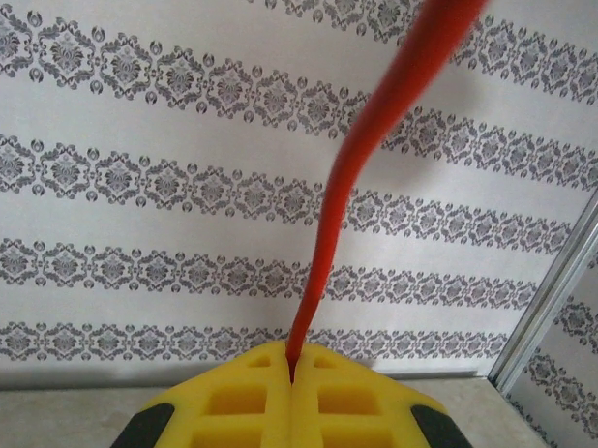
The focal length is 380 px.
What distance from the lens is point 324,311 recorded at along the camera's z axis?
0.664m

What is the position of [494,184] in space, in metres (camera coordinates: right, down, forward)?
(0.328, -0.066, 0.642)

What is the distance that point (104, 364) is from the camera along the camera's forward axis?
1.923 feet

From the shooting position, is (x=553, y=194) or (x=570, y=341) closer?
(x=553, y=194)

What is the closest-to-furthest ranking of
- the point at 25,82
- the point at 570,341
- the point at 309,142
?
the point at 25,82 → the point at 309,142 → the point at 570,341

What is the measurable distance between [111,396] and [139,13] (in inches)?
20.98

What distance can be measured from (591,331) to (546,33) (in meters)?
0.535

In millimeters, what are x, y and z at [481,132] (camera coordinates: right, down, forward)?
(281, -142, 592)

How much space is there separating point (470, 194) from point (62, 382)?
0.717 meters

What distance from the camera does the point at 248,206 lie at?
541 millimetres

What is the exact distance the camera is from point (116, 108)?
439mm

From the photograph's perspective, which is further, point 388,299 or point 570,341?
point 570,341

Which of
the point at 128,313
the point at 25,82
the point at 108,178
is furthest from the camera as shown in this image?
the point at 128,313

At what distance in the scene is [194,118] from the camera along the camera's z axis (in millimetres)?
469

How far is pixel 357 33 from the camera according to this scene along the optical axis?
48.0cm

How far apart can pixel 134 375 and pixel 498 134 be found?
2.298 feet

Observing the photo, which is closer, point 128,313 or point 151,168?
point 151,168

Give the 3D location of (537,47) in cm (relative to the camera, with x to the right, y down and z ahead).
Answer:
(34.5, -25.5, 55.5)

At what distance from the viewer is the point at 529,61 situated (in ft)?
1.840

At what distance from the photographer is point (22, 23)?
14.97 inches

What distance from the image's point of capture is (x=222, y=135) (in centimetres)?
48.8

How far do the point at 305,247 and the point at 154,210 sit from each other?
23.0 centimetres

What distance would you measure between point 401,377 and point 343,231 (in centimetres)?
37.8
